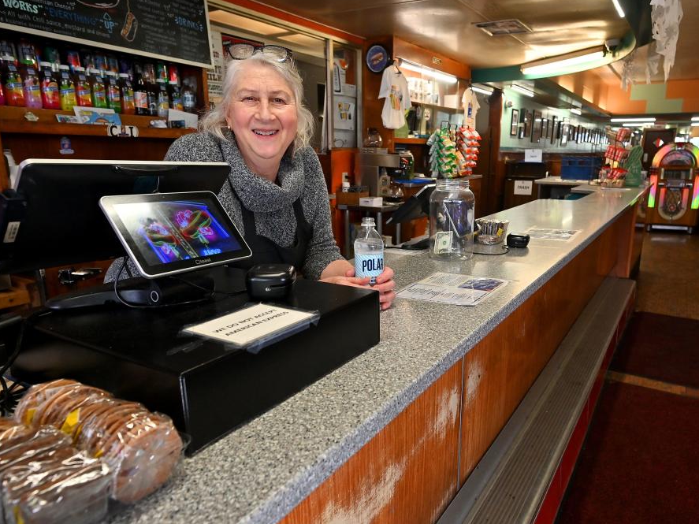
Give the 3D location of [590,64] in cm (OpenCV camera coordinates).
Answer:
(326, -267, 658)

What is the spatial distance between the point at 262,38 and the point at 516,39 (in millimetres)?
3168

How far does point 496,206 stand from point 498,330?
8.12 m

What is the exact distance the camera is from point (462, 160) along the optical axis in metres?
7.09

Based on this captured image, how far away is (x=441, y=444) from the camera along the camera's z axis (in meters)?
1.12

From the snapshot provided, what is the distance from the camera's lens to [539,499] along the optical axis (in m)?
1.32

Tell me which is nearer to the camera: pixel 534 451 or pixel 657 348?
pixel 534 451

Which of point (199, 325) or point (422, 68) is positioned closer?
point (199, 325)

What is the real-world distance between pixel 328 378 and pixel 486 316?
513 millimetres

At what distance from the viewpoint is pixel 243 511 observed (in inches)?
20.7

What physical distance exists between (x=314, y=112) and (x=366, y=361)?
4872mm

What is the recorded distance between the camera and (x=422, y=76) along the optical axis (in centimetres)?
684

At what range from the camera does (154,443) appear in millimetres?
544

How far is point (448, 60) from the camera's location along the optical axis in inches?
278

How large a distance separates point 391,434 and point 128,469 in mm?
498

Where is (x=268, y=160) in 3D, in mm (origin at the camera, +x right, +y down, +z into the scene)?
(-272, -340, 1628)

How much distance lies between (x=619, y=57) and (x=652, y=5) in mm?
2361

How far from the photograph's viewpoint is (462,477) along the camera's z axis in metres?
1.29

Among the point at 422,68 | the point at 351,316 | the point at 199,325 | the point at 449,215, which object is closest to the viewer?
the point at 199,325

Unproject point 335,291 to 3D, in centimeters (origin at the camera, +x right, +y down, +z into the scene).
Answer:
(-3, 6, 92)

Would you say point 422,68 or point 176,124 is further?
point 422,68

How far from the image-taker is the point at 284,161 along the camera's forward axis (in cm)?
176

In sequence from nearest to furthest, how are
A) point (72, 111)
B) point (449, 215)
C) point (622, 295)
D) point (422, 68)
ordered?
point (449, 215)
point (72, 111)
point (622, 295)
point (422, 68)
